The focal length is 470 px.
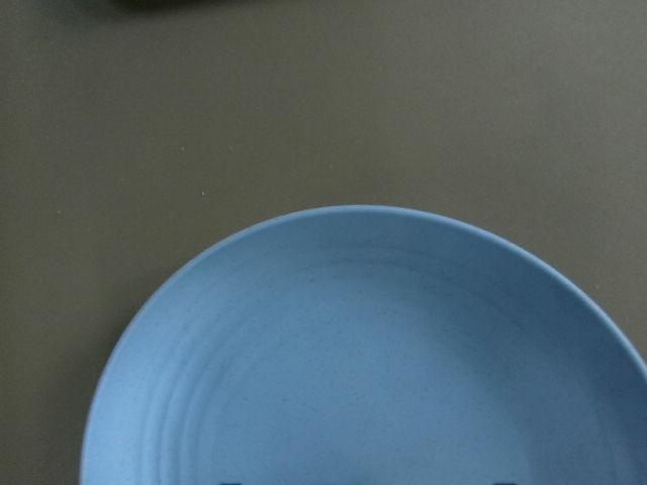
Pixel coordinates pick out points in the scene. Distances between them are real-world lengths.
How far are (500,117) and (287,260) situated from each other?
0.350 feet

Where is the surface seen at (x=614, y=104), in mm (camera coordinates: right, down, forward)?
(116, -55, 187)

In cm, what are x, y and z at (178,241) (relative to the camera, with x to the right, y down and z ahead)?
(-6.9, 0.0, 22.0)

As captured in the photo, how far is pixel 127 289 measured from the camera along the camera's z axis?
22.4 centimetres

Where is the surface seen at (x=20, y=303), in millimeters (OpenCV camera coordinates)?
(-153, 32, 235)

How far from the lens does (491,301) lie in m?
0.184

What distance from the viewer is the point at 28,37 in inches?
9.44

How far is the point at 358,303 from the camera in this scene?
7.84 inches

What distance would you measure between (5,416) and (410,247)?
0.218 meters

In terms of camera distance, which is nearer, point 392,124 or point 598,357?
point 598,357

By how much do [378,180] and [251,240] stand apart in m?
0.062

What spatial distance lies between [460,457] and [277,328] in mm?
91

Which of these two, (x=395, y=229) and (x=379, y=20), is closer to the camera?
(x=395, y=229)

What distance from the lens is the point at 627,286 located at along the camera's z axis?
183 mm

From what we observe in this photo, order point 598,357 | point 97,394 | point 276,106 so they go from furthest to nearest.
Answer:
point 276,106 > point 97,394 > point 598,357

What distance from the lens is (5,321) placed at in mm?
236

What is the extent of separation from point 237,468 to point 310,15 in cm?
20.5

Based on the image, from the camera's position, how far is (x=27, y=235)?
9.27 inches

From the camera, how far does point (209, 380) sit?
0.204m

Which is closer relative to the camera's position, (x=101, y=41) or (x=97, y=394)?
(x=97, y=394)

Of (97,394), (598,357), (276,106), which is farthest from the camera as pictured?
(276,106)

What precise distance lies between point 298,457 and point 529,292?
11.8 centimetres

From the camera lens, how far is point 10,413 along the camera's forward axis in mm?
233
